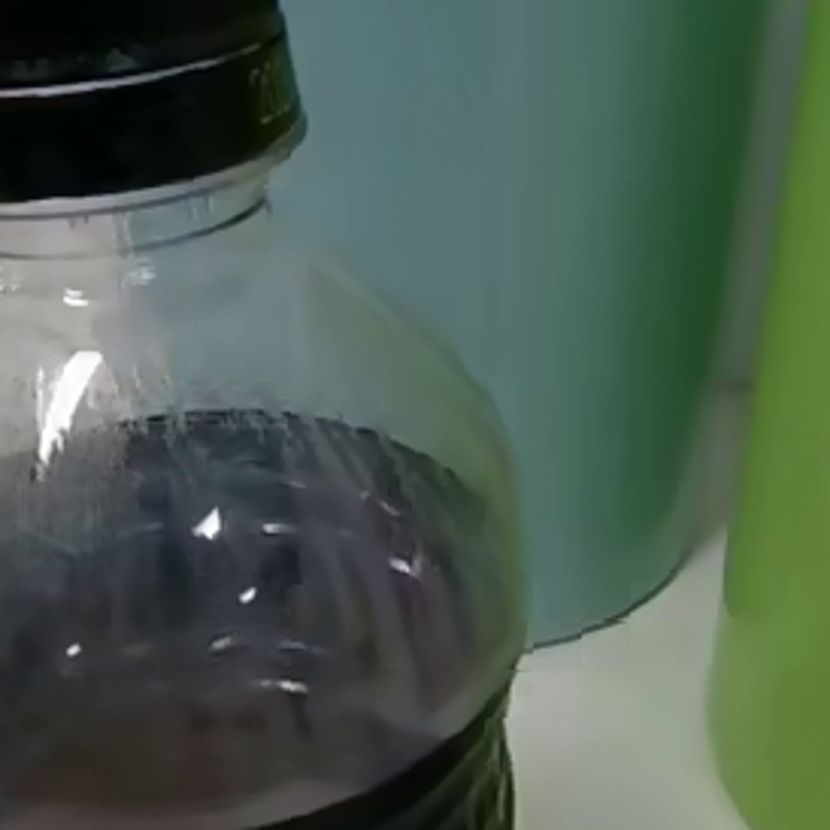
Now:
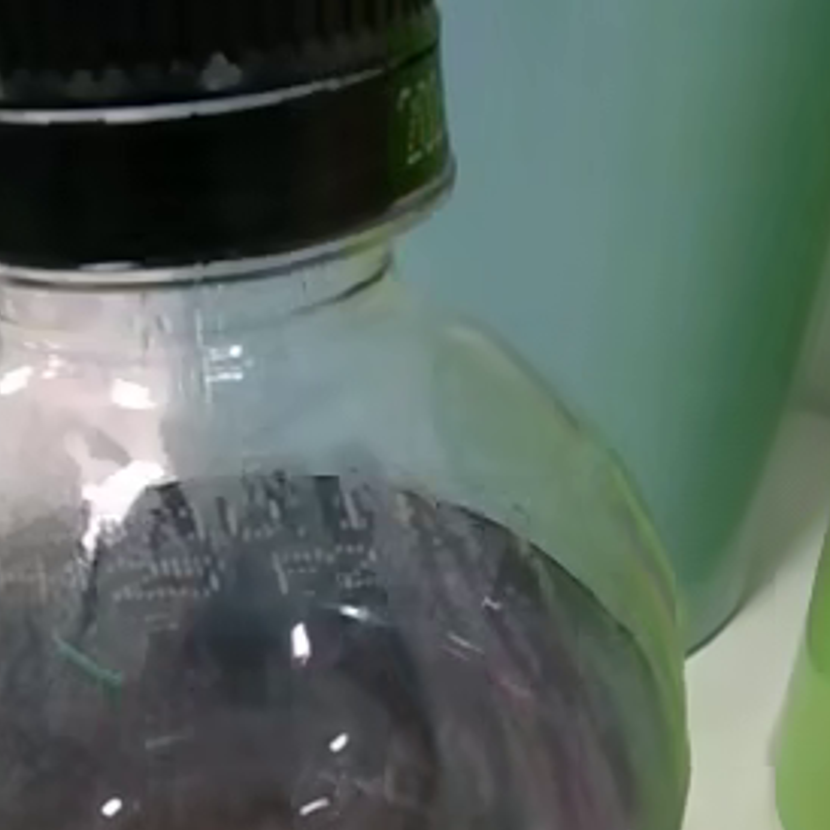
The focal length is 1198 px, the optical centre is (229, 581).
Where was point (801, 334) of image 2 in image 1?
[711, 317]
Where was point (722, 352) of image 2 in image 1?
[639, 334]
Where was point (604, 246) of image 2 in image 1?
[526, 242]
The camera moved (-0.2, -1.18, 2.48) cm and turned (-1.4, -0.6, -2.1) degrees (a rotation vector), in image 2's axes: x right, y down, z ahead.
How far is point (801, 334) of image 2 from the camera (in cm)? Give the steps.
In image 1: (711, 317)
Lens distortion: small
Without the rotation = (711, 317) rotated by (1.4, 0.6, 2.1) degrees = (738, 303)
Disparity in x = 738 - 801 = -63 px
Pixels from centre = 738 - 229 = 509 px
Depth = (focal length × move right - pixels from centre × move ahead) / disparity = (1198 × (-0.2) - 509 × 2.48) / (-63) = (-239.6 - 1262.32) / (-63) = -1501.92 / (-63) = 23.8 cm
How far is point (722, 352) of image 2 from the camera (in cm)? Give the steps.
In image 1: (639, 334)
Lens distortion: small
Without the rotation = (639, 334) rotated by (1.4, 0.6, 2.1) degrees = (665, 318)
Disparity in x = 665 - 722 = -57 px
Pixels from centre = 665 - 229 = 436 px
Depth = (focal length × move right - pixels from centre × move ahead) / disparity = (1198 × (-0.2) - 436 × 2.48) / (-57) = (-239.6 - 1081.28) / (-57) = -1320.88 / (-57) = 23.2 cm
